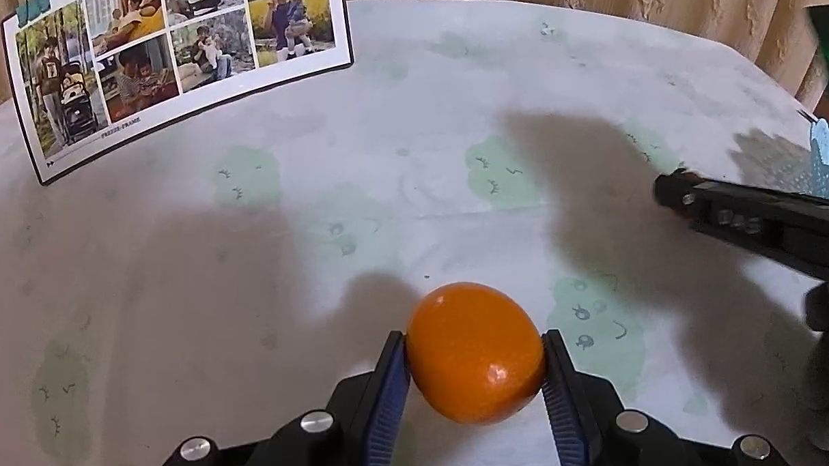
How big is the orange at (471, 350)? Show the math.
Physical size ≈ 4.0 cm
Edge pixels: (431, 292), (514, 412)
Apparent size = √((514 − 431)² + (412 − 292)²) = 146 px
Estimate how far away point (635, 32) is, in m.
0.461
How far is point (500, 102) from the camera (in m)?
0.301
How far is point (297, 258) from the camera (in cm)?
18.6
